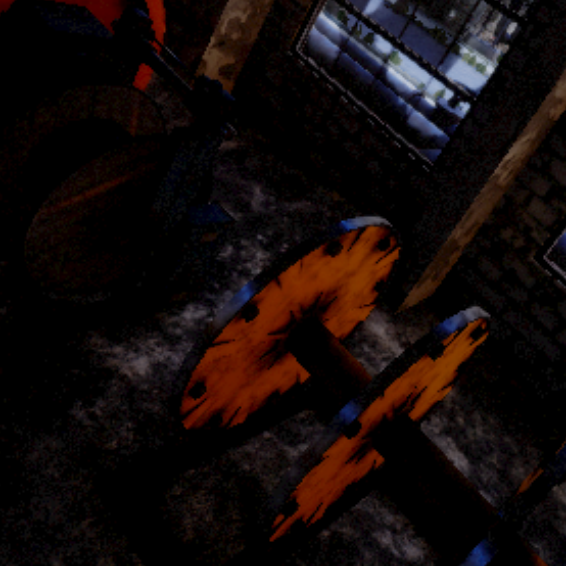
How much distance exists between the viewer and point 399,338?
736 cm

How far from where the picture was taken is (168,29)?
10.5 metres

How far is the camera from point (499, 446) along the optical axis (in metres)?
6.69

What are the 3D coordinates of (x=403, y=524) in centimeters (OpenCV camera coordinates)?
(100, 191, 544)

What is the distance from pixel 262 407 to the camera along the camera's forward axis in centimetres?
539

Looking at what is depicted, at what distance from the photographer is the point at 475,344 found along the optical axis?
4.53 meters

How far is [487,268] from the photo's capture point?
24.9 feet

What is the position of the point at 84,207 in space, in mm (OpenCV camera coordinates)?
(-1391, -568, 4946)

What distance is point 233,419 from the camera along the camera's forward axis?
508 cm

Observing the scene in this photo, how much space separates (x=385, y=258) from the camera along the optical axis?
485 cm

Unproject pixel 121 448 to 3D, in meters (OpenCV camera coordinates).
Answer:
(-1.06, 1.10, 4.90)

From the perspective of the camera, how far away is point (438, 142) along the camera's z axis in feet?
36.6
